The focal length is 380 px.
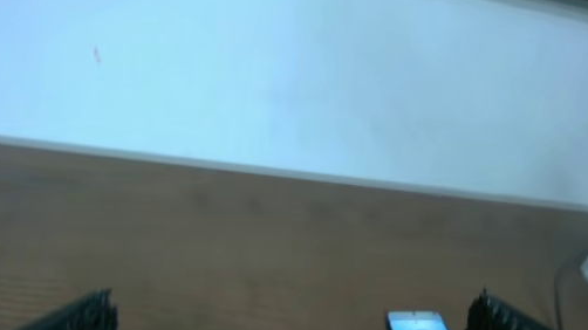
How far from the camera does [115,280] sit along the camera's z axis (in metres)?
0.441

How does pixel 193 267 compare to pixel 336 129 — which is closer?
pixel 193 267

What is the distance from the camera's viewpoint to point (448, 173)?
29.98 inches

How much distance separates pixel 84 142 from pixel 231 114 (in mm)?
260

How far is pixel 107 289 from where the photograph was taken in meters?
0.427

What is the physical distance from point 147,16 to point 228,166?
27.9 cm

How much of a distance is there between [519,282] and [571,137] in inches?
13.88

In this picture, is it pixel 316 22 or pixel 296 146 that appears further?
pixel 296 146

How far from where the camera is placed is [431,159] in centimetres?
74.1

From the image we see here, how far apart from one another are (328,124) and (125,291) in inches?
16.50

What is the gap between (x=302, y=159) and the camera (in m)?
0.713

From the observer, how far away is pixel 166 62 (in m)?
0.606

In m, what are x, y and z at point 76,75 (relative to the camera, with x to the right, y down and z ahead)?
(-0.344, -0.142, 0.604)

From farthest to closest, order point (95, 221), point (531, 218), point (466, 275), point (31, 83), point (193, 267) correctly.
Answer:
point (531, 218)
point (31, 83)
point (466, 275)
point (95, 221)
point (193, 267)

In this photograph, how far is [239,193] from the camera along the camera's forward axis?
0.641 m

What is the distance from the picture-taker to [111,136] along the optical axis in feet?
2.155

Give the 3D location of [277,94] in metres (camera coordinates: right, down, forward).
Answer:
(-0.028, -0.119, 0.646)

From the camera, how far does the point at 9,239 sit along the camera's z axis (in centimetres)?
46.4

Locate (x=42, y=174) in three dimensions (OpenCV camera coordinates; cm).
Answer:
(-38.9, 1.5, 58.5)

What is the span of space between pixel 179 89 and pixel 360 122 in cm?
31.4

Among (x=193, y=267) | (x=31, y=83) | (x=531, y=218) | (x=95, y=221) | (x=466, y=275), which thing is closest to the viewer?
(x=193, y=267)

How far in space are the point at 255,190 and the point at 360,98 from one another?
24.0cm
